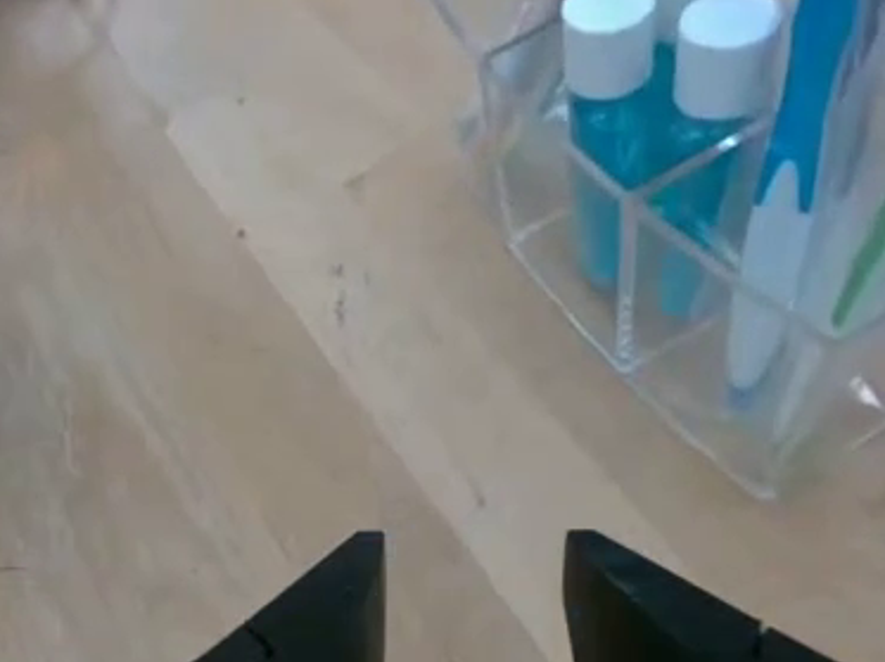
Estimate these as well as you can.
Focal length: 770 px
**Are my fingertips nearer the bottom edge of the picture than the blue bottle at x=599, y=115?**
Yes.

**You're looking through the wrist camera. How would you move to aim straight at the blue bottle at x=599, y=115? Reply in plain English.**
It needs 40 millimeters right and 62 millimeters up.

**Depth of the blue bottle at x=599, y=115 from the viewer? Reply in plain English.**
That's 197 millimeters.

